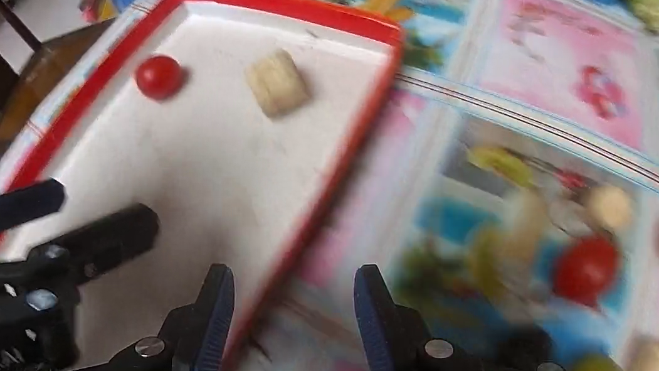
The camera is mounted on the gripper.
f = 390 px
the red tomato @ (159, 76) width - 1.3 inches.
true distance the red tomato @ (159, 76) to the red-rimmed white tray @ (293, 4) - 3.9 inches.
